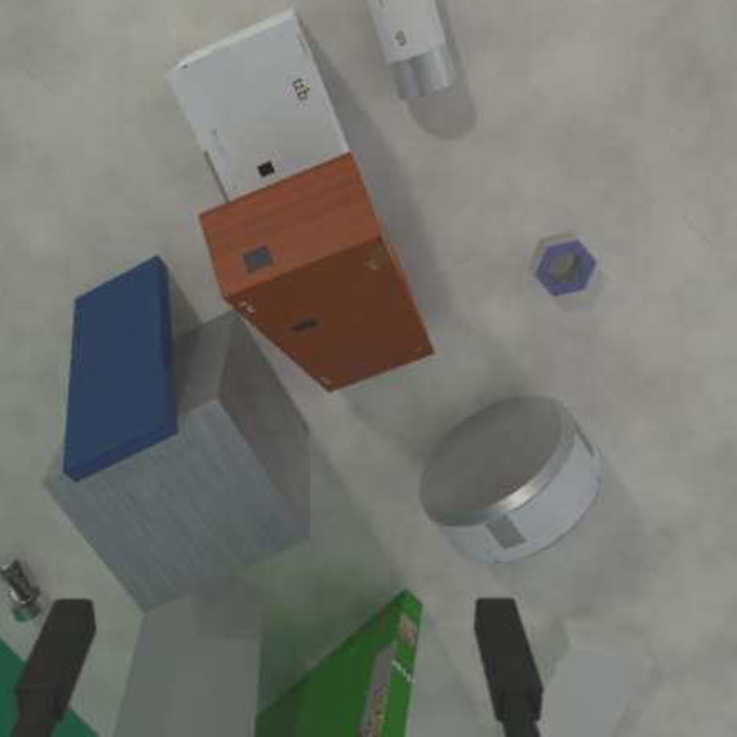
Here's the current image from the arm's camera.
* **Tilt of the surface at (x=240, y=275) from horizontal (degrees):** 43
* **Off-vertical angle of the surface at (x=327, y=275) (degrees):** 43
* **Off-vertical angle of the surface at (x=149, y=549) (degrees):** 90
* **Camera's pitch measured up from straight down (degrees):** 27
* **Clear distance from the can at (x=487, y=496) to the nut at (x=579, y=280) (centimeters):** 5.0
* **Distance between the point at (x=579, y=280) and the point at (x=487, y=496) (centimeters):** 11.2
